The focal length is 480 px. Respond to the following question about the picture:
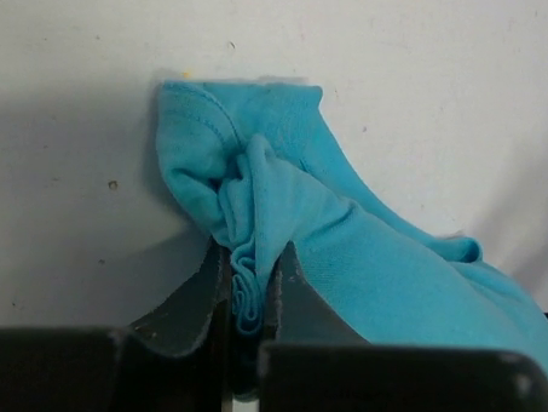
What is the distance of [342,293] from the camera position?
6.16 inches

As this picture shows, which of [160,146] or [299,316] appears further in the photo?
[160,146]

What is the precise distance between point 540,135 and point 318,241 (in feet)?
1.015

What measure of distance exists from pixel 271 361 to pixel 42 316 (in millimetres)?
120

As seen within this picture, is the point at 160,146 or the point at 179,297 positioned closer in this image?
the point at 179,297

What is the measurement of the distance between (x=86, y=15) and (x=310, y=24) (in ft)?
0.303

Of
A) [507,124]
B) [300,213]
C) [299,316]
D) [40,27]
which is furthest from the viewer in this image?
[507,124]

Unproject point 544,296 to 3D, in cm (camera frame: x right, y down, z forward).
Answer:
(24.4, 8.1, 42.3)

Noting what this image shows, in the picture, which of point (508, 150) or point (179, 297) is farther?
point (508, 150)

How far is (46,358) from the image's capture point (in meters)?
0.033

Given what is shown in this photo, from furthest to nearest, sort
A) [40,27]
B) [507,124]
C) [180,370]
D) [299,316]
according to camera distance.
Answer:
[507,124] > [40,27] > [299,316] > [180,370]

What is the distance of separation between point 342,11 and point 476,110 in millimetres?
140

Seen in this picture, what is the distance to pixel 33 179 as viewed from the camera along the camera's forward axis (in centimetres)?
12.7

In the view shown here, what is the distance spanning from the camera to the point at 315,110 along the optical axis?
0.184 m

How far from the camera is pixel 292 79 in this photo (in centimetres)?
18.7

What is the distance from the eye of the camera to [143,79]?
0.145 m

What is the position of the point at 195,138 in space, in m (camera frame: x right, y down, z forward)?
(-0.024, -0.021, 0.145)

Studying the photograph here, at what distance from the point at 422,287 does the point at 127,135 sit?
11.6cm

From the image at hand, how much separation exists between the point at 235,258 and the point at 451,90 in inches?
8.18

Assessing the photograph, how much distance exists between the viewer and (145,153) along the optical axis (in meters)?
0.148

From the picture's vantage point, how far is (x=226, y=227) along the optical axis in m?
0.138

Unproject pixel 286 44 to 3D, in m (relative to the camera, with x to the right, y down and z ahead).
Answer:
(0.005, -0.063, 0.183)

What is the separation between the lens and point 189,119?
14.6 cm
